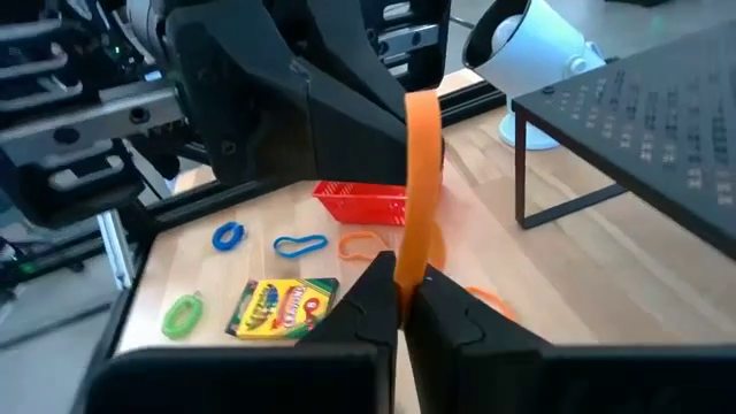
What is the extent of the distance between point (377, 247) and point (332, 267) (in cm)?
5.8

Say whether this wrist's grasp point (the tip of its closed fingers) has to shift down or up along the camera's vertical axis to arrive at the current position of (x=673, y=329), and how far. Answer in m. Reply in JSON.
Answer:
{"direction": "down", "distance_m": 0.079}

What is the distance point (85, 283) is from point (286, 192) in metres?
2.065

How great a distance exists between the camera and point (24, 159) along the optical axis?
0.350 ft

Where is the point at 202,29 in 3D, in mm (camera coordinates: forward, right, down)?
(106, -47, -50)

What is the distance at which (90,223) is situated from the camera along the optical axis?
0.657 metres

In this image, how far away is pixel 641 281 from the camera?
327 mm

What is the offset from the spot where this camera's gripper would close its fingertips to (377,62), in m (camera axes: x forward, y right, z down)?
(0.006, -0.007, -0.063)

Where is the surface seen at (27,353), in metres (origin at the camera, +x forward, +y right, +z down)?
(1.728, -1.579, 0.690)

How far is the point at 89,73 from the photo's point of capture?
117 mm

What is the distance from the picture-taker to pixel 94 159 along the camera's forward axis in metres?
0.129

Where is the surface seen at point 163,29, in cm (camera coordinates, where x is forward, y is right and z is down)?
(11.7, -6.4, -5.6)

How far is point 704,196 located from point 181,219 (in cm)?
63.3

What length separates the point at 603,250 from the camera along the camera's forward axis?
362 millimetres

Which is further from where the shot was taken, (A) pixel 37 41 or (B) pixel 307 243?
(B) pixel 307 243

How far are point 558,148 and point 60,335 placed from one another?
2.241 meters

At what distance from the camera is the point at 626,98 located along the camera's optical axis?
0.910ft

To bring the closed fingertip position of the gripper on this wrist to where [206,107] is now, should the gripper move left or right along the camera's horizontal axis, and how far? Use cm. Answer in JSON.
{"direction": "left", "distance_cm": 6.1}

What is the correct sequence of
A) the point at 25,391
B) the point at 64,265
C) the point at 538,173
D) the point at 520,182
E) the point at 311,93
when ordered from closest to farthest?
the point at 311,93 < the point at 520,182 < the point at 538,173 < the point at 64,265 < the point at 25,391

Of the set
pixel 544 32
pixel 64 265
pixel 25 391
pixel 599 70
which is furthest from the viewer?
pixel 25 391

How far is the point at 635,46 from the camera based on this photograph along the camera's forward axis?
2373mm

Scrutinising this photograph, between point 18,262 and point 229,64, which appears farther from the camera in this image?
point 18,262

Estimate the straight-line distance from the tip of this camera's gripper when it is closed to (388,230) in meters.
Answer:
0.356

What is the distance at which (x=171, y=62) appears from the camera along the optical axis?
115mm

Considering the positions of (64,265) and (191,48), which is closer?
(191,48)

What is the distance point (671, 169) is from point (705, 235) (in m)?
0.047

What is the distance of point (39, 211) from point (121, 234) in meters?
0.506
